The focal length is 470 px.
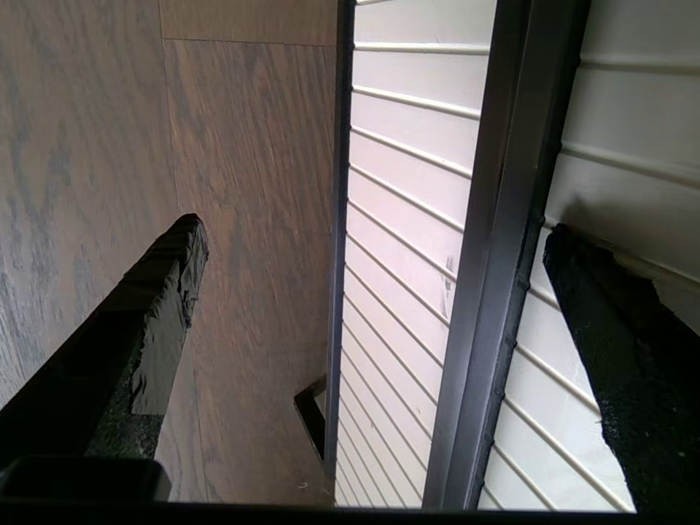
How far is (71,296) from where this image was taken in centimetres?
35.9

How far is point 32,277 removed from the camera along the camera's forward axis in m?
0.34

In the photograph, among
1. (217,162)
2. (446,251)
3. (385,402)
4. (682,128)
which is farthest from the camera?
(217,162)

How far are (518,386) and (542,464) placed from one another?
2.4cm

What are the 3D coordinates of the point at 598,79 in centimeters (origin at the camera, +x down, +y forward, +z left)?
(-4.4, 11.4, -5.9)

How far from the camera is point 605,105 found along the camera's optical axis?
11.2 cm

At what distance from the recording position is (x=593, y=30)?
11.4 cm

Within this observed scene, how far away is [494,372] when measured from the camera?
158mm

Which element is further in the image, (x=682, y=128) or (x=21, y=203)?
(x=21, y=203)

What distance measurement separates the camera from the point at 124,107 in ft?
1.06

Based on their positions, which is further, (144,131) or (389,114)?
(144,131)

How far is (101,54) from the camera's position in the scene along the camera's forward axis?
30.5 cm

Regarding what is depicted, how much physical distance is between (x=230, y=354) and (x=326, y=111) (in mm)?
232

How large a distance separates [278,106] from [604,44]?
0.28m

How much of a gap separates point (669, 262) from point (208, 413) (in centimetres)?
43.1

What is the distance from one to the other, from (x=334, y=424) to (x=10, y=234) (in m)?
0.27

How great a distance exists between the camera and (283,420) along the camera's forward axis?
49.1 cm

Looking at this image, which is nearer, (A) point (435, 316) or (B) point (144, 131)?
(A) point (435, 316)

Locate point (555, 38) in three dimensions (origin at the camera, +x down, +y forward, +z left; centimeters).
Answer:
(-5.6, 11.8, -5.1)

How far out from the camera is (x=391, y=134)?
8.52 inches

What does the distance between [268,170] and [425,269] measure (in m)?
0.22

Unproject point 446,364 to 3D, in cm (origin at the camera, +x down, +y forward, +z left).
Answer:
(3.9, 17.9, -3.6)

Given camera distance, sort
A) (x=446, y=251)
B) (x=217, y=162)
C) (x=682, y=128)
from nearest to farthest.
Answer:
(x=682, y=128) → (x=446, y=251) → (x=217, y=162)
